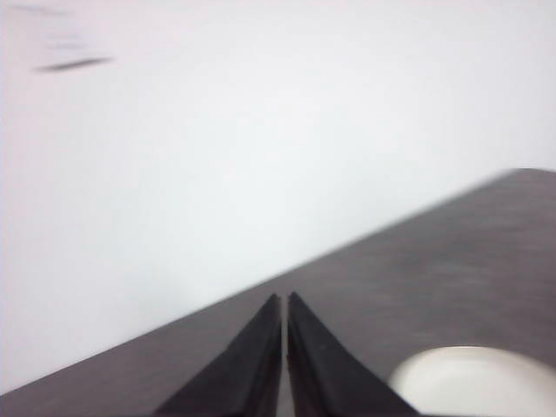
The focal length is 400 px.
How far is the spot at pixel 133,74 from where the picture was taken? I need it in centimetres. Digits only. 60.6
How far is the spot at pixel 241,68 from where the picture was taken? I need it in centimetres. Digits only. 67.6
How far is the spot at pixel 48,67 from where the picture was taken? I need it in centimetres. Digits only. 55.4
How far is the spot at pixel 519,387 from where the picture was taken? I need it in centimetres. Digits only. 46.3
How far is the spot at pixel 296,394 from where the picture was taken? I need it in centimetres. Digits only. 10.4
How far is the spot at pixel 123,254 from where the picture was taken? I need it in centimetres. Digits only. 66.6
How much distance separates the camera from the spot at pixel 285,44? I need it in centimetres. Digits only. 69.9
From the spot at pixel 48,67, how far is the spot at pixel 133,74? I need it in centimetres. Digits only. 11.1
